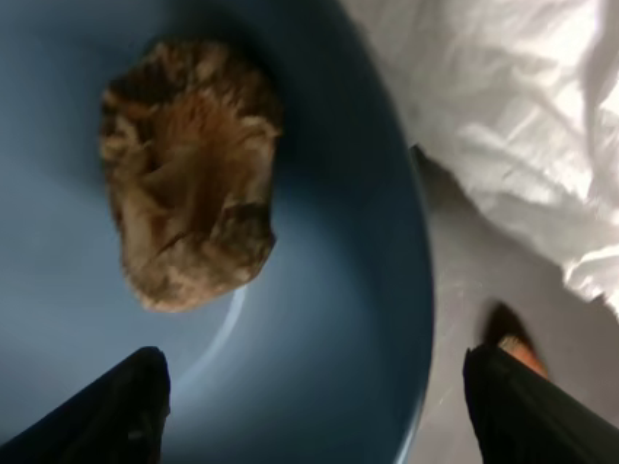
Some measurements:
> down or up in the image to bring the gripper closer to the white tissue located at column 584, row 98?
Up.
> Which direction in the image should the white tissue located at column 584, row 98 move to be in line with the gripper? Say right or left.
Left.
